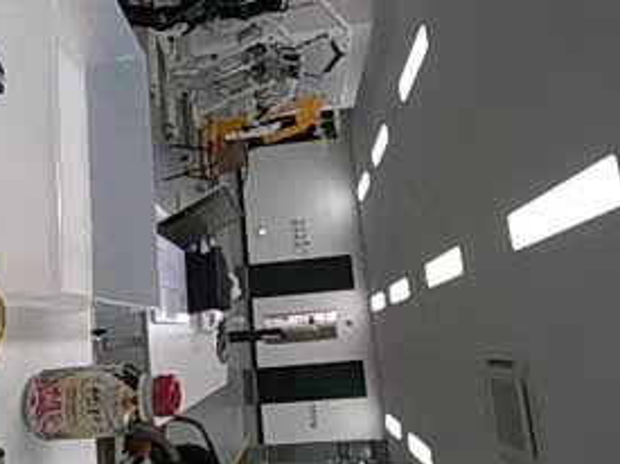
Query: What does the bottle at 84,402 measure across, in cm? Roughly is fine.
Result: roughly 6 cm
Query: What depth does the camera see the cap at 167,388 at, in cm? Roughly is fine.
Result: roughly 44 cm
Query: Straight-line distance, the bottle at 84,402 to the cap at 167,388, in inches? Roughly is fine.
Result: roughly 3 in
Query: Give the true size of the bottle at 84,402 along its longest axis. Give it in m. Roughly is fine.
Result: roughly 0.14 m
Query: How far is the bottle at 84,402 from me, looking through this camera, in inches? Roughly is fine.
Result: roughly 17 in
